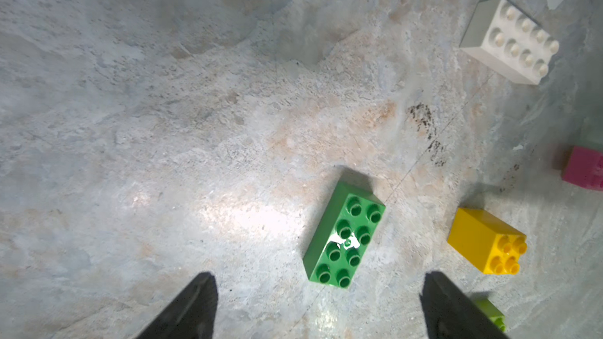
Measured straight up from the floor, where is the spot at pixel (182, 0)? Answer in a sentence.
Measured up from the floor, the spot at pixel (182, 0) is at 0.0cm.
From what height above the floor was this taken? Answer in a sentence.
The camera is 16.5cm above the floor.
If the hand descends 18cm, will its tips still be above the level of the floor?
no
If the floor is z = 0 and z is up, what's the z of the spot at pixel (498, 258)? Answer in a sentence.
Relative to the floor, the height of the spot at pixel (498, 258) is 3.8cm.
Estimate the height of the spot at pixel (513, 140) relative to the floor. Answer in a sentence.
The spot at pixel (513, 140) is 0.0cm above the floor.
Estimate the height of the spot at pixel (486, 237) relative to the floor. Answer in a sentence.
Relative to the floor, the height of the spot at pixel (486, 237) is 3.1cm.
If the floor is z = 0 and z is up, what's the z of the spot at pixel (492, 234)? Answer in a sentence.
The spot at pixel (492, 234) is 3.5cm above the floor.
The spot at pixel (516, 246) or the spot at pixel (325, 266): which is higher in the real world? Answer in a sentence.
The one that's higher is the spot at pixel (516, 246).
